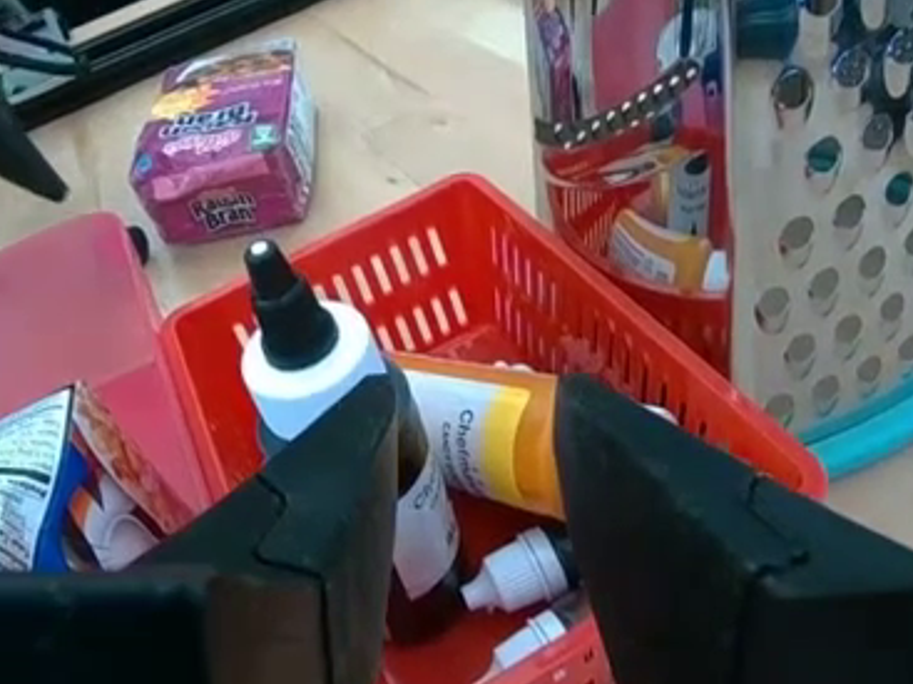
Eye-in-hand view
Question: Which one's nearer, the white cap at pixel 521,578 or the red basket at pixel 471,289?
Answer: white cap

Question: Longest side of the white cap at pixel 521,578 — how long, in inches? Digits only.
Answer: 1.0

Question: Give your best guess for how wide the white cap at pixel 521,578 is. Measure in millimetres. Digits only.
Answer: 14

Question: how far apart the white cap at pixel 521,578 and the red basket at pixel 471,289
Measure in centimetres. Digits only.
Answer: 10.3

